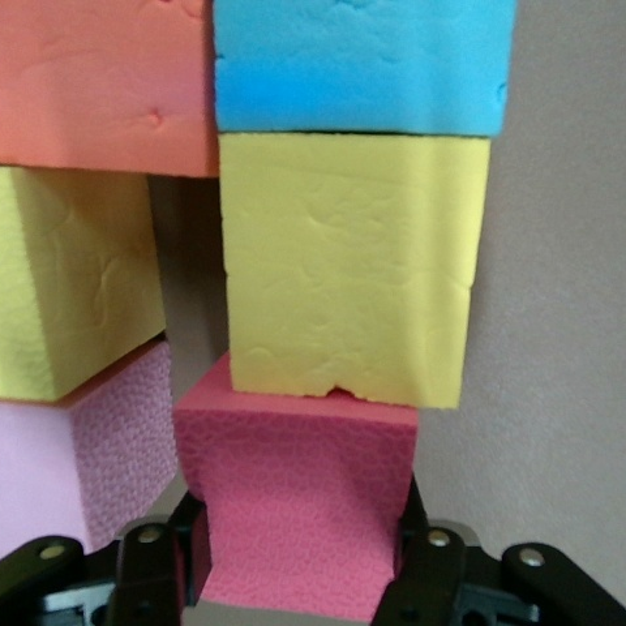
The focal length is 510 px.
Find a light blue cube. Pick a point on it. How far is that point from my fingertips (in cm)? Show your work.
Where the fingertips would meet: at (307, 509), depth ~ 16.4 cm
Light blue cube: at (361, 67), depth ~ 10.1 cm
Forward = object depth - fingertip depth = 10.1 - 16.4 = -6.3 cm
Right of the fingertips ~ 1.5 cm
Down from the fingertips ~ -11.3 cm
Straight-line distance = sqrt(forward**2 + right**2 + down**2) = sqrt((-6.3)**2 + 1.5**2 + (-11.3)**2) = 13.0 cm
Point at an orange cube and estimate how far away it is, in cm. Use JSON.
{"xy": [89, 78], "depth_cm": 11.0}
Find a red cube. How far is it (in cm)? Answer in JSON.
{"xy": [298, 501], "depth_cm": 12.8}
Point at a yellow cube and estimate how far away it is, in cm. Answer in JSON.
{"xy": [348, 268], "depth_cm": 11.4}
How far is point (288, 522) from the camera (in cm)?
13.0
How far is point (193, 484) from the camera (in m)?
0.130
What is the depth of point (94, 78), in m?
0.110
